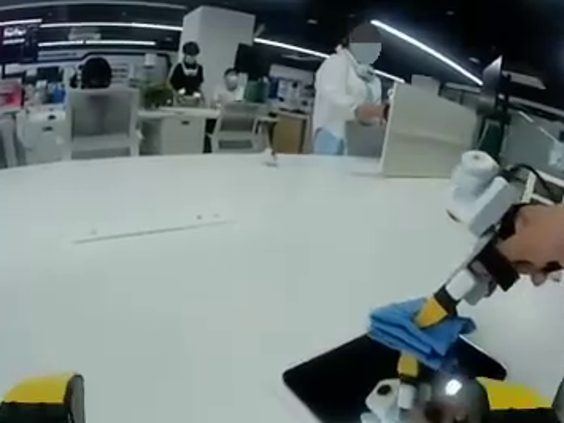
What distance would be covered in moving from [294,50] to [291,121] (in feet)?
7.062

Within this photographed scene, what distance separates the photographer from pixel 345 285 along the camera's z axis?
518mm

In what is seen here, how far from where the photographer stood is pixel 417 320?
1.103ft

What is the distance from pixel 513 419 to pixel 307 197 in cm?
86.4

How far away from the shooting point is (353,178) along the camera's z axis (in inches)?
47.61

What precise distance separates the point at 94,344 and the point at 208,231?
1.205 ft

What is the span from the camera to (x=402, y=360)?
330mm

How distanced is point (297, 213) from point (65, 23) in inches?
191.57

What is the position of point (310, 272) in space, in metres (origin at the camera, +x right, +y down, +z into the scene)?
(0.047, 0.100, 0.546)

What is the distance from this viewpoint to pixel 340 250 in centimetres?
65.0

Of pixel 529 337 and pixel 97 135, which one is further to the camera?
pixel 97 135

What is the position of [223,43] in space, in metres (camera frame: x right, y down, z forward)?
(-0.709, -2.136, 3.836)

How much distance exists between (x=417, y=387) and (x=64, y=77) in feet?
17.316

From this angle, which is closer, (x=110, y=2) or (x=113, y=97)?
(x=113, y=97)

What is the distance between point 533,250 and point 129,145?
165.9 centimetres

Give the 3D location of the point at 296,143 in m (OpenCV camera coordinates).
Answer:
(0.155, -0.728, 3.577)

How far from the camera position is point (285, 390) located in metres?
0.293

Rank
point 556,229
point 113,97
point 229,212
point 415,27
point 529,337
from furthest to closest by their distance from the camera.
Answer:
point 415,27
point 113,97
point 229,212
point 529,337
point 556,229

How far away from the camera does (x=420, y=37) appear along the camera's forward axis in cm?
412.4

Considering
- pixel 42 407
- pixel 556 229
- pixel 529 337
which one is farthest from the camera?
pixel 529 337

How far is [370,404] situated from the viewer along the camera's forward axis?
0.276m

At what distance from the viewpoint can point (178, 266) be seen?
1.682 ft

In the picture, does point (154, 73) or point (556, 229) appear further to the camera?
point (154, 73)
